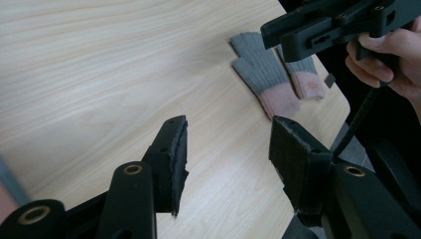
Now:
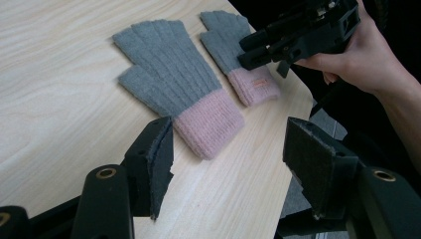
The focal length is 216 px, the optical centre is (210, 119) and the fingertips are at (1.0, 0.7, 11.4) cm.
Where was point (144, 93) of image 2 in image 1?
[245, 74]
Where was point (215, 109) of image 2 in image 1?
[284, 93]
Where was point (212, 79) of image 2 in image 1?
[283, 75]
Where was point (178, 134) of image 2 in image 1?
[260, 103]
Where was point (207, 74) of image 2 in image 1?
[279, 71]
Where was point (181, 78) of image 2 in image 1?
[265, 70]
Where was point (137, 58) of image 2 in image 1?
[242, 53]
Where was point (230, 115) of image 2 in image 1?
[292, 99]
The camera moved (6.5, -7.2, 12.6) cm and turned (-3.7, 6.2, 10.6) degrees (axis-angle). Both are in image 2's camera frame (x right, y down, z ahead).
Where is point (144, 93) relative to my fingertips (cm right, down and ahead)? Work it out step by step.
In image 1: (245, 74)
Lens distortion: small
With the camera's turn undone = (245, 74) rotated by (3.7, -6.2, -10.6) degrees = (212, 56)
Shift in x = 212 - 144 = 68 px
Pixels from centre = 212 - 210 = 2 px
Depth = (focal length * move right - pixels from centre * move ahead) / shift = (216 * 6.5 - 2 * 12.6) / 68 = (1404 - 25.2) / 68 = 1378.8 / 68 = 20.3 cm
Right of the camera = (x - centre x) * depth / focal length = (144 - 210) * 20.3 / 216 = -6.2 cm
Down from the camera = (y - centre y) * depth / focal length = (93 - 119) * 20.3 / 216 = -2.4 cm
Offset = (right, down, depth) - fingertips = (-6.2, -2.4, 20.3) - (1.0, 0.7, 11.4) = (-7.2, -3.1, 8.9) cm
Between the fingers? no
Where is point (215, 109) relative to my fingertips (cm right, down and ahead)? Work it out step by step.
In image 1: (284, 93)
Lens distortion: small
With the camera's turn undone = (284, 93) rotated by (3.7, -6.2, -10.6) degrees = (252, 69)
Shift in y = 69 - 109 = -40 px
Pixels from centre = 69 - 119 = -50 px
Depth = (focal length * move down - pixels from centre * move ahead) / shift = (216 * (-7.2) - (-50) * 12.6) / (-40) = (-1555.2 - (-630)) / (-40) = -925.2 / (-40) = 23.1 cm
Right of the camera = (x - centre x) * depth / focal length = (215 - 210) * 23.1 / 216 = 0.5 cm
Down from the camera = (y - centre y) * depth / focal length = (109 - 119) * 23.1 / 216 = -1.1 cm
Offset = (right, down, depth) - fingertips = (0.5, -1.1, 23.1) - (1.0, 0.7, 11.4) = (-0.5, -1.8, 11.7) cm
Between the fingers? no
